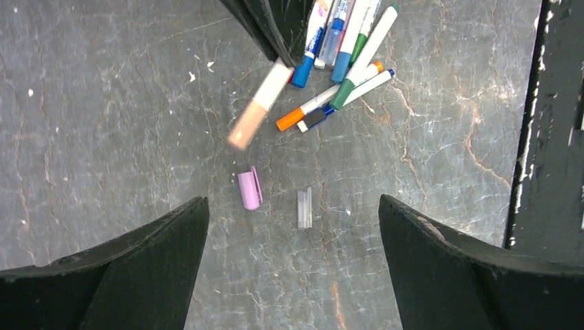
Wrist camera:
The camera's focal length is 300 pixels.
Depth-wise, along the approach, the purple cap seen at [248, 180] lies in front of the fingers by 0.104 m.
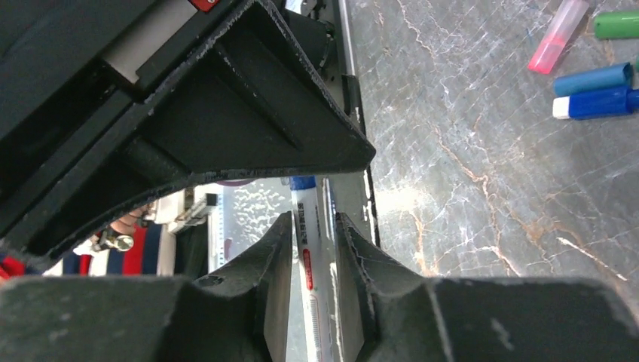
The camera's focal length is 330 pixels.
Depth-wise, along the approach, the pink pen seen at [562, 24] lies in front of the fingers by 0.107 m.
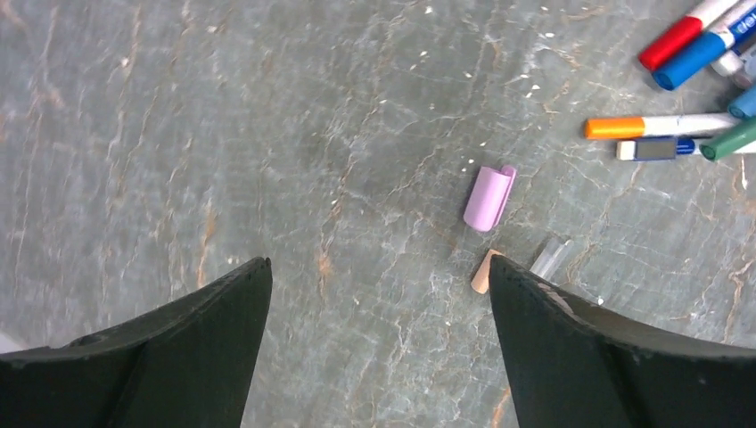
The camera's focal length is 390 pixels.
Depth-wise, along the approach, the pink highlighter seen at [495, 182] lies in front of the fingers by 0.088 m.
